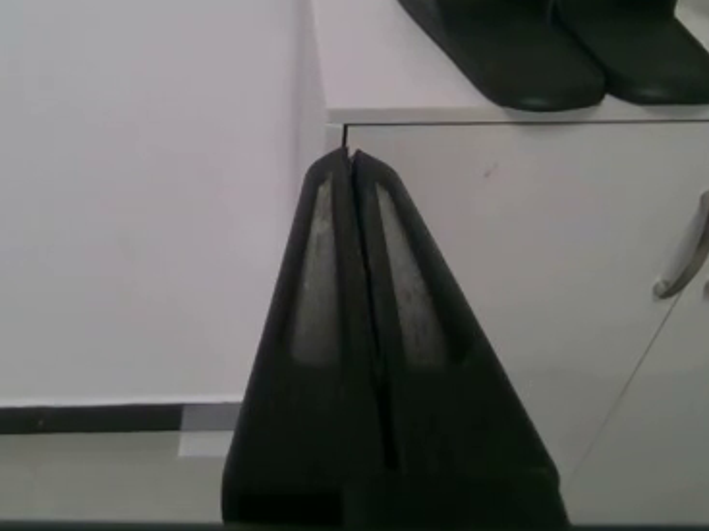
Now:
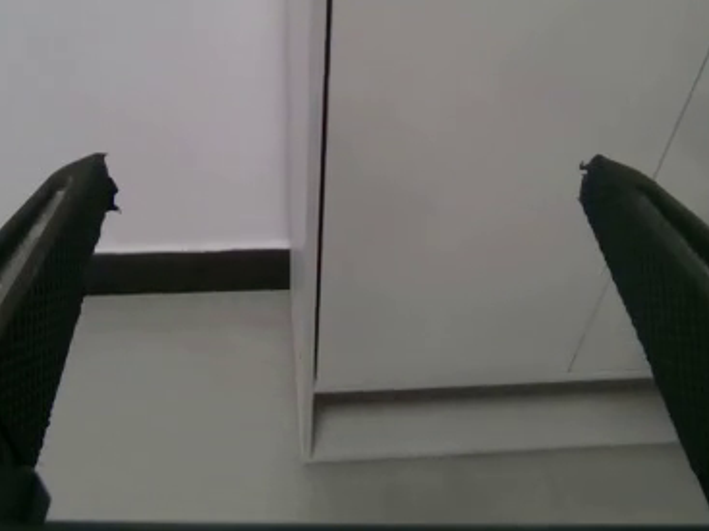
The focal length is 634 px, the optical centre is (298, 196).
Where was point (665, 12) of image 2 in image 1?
[578, 402]
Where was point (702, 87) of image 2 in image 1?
[607, 433]
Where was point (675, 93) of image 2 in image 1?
[587, 436]
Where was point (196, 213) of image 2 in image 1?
[212, 380]
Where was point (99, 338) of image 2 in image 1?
[128, 477]
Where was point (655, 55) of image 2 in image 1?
[571, 420]
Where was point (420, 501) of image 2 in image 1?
out of view
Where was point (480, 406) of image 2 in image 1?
out of view
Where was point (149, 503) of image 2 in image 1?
out of view
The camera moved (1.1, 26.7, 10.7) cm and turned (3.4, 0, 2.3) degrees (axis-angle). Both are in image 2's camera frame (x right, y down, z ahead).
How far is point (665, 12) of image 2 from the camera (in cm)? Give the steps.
Same point in image 1: (578, 402)
Lens distortion: small
Without the rotation = (578, 402) rotated by (-3.4, 0, -2.3) degrees = (593, 433)
Parallax in y = 433 - 12 = 421 px
Pixels from centre = 433 - 196 = 237 px
Depth = (focal length × move down - pixels from centre × move ahead) / parallax = (634 × 26.7 - 237 × 10.7) / 421 = (16927.8 - 2535.9) / 421 = 14391.9 / 421 = 34.2 cm
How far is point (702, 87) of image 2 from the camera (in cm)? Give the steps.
Same point in image 1: (607, 433)
Lens distortion: small
Without the rotation = (607, 433) rotated by (-3.4, 0, -2.3) degrees = (625, 464)
Parallax in y = 464 - 87 = 377 px
Pixels from centre = 464 - 196 = 268 px
Depth = (focal length × move down - pixels from centre × move ahead) / parallax = (634 × 26.7 - 268 × 10.7) / 377 = (16927.8 - 2867.6) / 377 = 14060.2 / 377 = 37.3 cm
